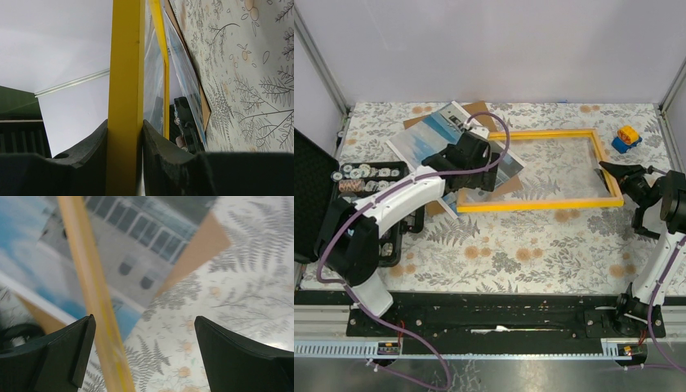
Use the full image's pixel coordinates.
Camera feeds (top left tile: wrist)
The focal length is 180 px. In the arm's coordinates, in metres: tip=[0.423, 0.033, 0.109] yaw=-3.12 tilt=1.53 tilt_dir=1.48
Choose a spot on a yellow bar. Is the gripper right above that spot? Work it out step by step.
Yellow bar: pixel (128, 61)
Where the gripper would land: (266, 88)
Offset right in the image ≈ -0.052 m
Offset up in the image ≈ -0.004 m
Image right, in the arm's axes = (cos(yaw), sin(yaw)) = (cos(-3.12), sin(-3.12)) = (-1.000, -0.022)
Image up, in the arm's axes = (-sin(yaw), cos(yaw)) = (0.022, -1.000)
Move = offset right · image right + offset up · image up = -0.052 · (-1.000, -0.022) + (-0.004) · (0.022, -1.000) = (0.052, 0.005) m
Target = tip + move = (0.423, 0.033) + (0.052, 0.005) = (0.475, 0.038) m
Length of the move = √(0.052² + 0.005²) = 0.052 m
Lined up (within 0.02 m)? 0.052 ≥ 0.02, so no
